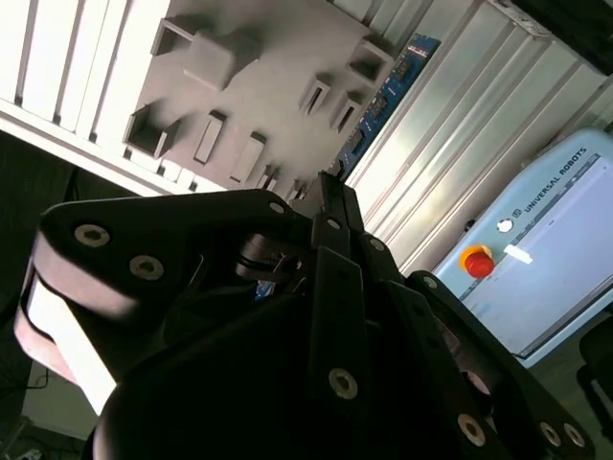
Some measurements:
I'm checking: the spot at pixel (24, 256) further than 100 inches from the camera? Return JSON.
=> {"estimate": false}
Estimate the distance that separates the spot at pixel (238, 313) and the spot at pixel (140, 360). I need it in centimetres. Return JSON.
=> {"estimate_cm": 2.1}
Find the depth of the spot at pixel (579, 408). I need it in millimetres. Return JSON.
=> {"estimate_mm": 1907}
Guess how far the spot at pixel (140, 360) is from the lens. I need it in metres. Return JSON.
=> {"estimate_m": 0.069}
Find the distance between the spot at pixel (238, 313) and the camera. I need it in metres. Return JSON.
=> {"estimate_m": 0.080}
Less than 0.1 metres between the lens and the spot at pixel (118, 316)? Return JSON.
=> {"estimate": true}
